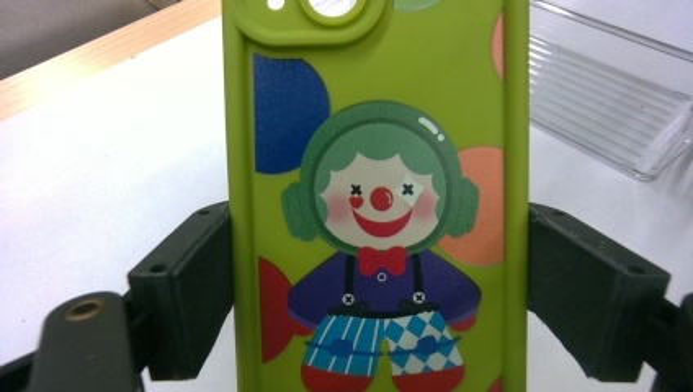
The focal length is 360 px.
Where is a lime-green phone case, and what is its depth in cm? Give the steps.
Position in the image: (376, 85)
Endpoints: (229, 196), (525, 196)
Apparent size = 525 − 229 = 296 px
Actual size ≈ 6.8 cm
Depth = focal length × actual size ÷ apparent size = 360 × 6.8 ÷ 296 = 8.3 cm
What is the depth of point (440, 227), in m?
0.08
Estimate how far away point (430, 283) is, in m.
0.08
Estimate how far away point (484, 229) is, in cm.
8.2
